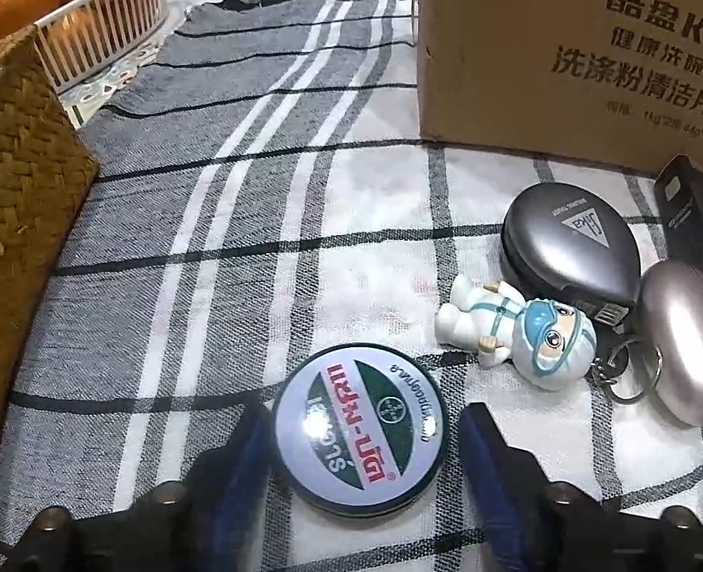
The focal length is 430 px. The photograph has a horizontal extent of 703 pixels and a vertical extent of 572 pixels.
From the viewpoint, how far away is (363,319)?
14.3cm

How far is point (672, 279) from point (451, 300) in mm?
81

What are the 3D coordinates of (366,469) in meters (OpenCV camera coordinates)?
(0.004, 0.045, 0.098)

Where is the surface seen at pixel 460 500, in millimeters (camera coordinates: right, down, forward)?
(31, 61, 108)

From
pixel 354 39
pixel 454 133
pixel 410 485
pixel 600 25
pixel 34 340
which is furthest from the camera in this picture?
pixel 354 39

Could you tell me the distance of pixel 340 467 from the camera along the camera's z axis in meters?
0.099

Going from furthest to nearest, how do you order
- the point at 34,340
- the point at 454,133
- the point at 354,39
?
1. the point at 354,39
2. the point at 454,133
3. the point at 34,340

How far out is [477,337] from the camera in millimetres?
123

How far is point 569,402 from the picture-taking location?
4.79 inches

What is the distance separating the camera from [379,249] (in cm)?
15.9

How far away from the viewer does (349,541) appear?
0.104m

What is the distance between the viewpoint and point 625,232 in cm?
13.0

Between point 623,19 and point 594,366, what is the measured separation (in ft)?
0.430

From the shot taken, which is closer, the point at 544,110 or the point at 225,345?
the point at 225,345

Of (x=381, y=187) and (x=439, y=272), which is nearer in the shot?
(x=439, y=272)

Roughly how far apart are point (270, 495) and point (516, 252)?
0.109 metres

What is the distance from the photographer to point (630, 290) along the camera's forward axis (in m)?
0.120

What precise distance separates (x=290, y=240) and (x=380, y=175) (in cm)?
5.1

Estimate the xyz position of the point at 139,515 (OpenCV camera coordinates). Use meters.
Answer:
(-0.041, 0.044, 0.066)

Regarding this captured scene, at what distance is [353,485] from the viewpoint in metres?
0.097

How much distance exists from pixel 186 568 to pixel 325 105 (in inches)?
8.47

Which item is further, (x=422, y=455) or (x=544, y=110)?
(x=544, y=110)

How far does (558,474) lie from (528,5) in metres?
0.163
